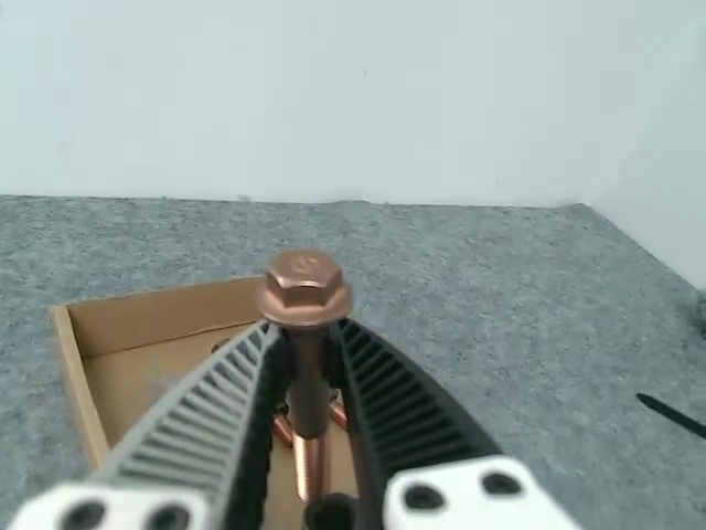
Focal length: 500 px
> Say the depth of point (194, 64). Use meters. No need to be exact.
The z-distance from the camera to point (194, 64) is 0.48 meters.
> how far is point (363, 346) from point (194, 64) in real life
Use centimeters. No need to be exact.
Taking depth into account, point (194, 64) and point (363, 346) are 45 centimeters apart.
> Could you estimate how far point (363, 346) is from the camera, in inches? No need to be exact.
The estimated depth of point (363, 346) from the camera is 4 inches.
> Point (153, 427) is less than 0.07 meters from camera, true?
no
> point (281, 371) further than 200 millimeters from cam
no
